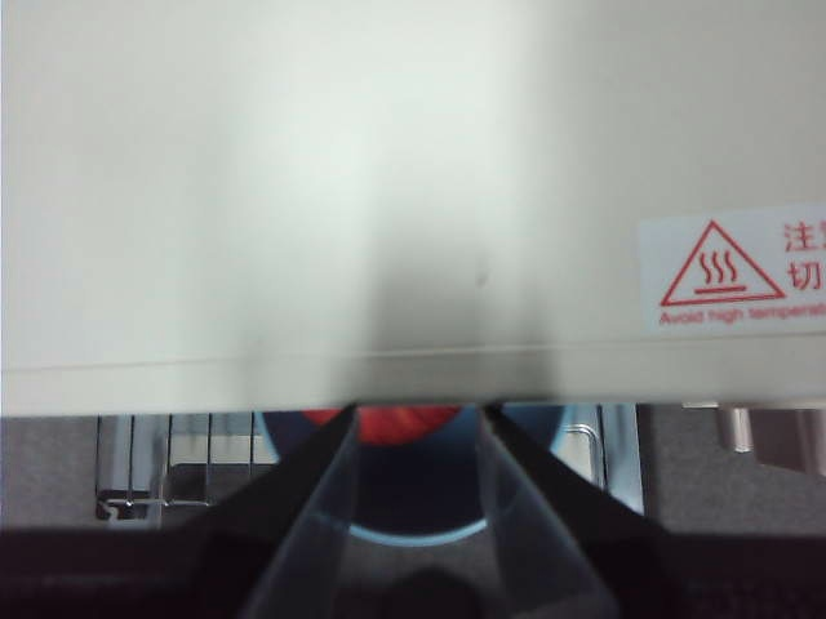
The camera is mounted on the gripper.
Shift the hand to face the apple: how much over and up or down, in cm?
left: 1.5 cm / down: 5.0 cm

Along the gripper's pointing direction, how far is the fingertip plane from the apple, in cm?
7.7 cm

